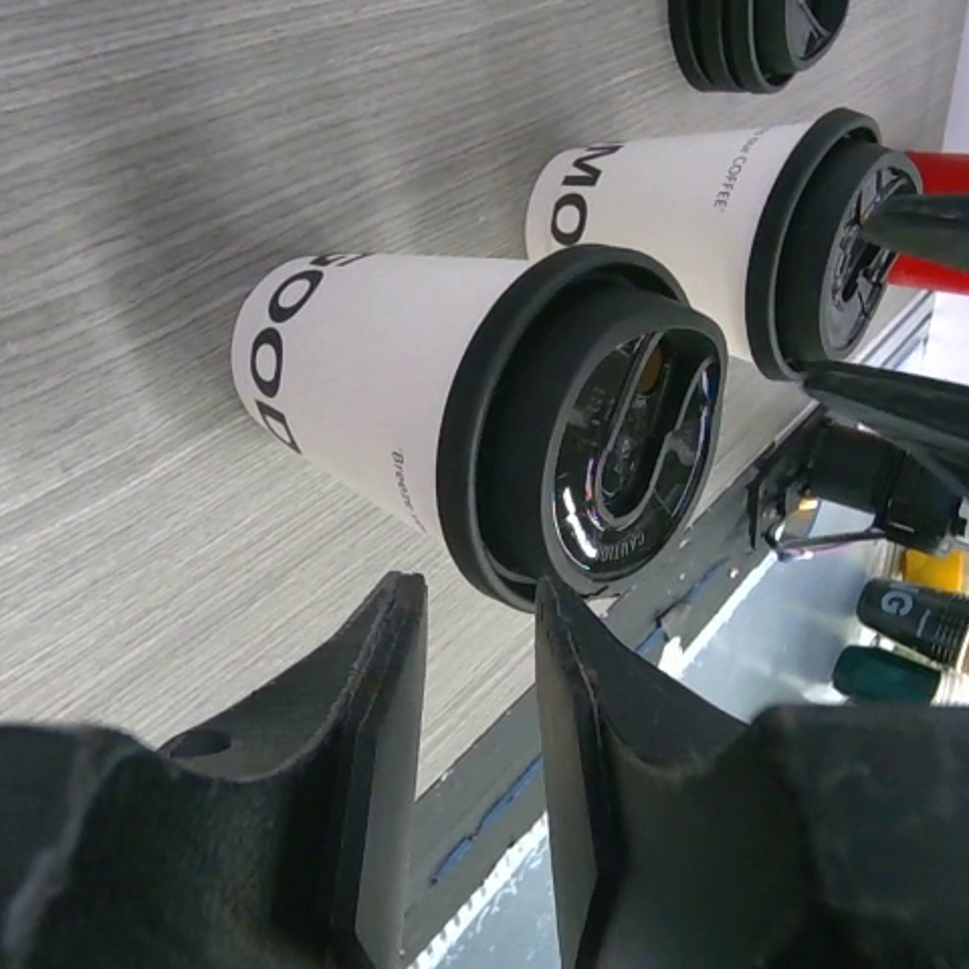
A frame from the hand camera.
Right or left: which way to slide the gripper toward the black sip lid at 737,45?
right

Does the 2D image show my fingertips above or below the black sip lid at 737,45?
below

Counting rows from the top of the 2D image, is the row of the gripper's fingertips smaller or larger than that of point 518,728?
smaller

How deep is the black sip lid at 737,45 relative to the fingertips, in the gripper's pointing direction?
28.4 centimetres

